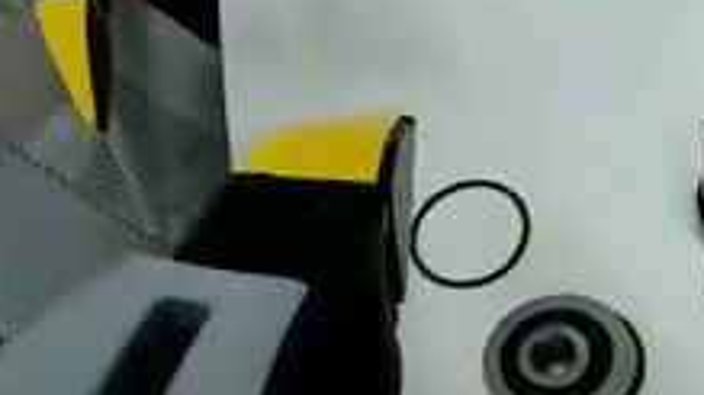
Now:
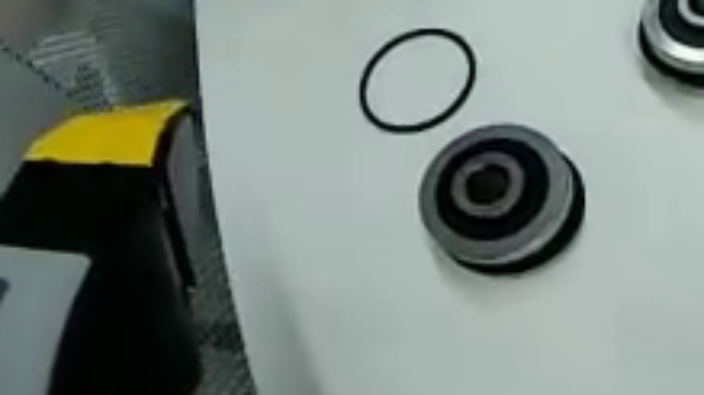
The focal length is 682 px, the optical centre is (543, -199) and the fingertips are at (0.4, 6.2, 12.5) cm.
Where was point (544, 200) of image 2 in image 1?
[609, 370]
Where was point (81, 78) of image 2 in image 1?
[119, 198]
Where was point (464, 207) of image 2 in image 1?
[529, 375]
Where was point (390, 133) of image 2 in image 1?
[445, 287]
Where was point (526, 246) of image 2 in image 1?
out of view
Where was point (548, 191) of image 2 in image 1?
[612, 360]
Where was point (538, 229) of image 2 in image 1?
out of view
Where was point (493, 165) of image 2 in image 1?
[557, 336]
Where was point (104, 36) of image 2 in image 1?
[136, 153]
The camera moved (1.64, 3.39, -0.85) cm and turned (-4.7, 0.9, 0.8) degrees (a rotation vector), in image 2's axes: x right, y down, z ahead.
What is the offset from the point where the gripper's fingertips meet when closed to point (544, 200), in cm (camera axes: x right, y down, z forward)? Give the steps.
Match in image 1: (609, 370)
Lens distortion: too large to triangulate
Depth by eye ≈ 14.7 cm
Right of the camera ≈ 0.0 cm
Down from the camera ≈ 9.8 cm
From the fingertips = (right, down, depth) - fingertips = (0.0, 9.8, 14.7) - (0.4, 6.2, 12.5) = (-0.4, 3.6, 2.2) cm
Is that point where the fingertips would close? no
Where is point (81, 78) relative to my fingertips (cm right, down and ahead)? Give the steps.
Match in image 1: (119, 198)
Lens distortion: too large to triangulate
Depth by eye ≈ 21.4 cm
Right of the camera ≈ -18.8 cm
Down from the camera ≈ 11.3 cm
From the fingertips = (right, down, depth) - fingertips = (-18.8, 11.3, 21.4) - (0.4, 6.2, 12.5) = (-19.2, 5.1, 8.9) cm
Is that point where the fingertips would close? no
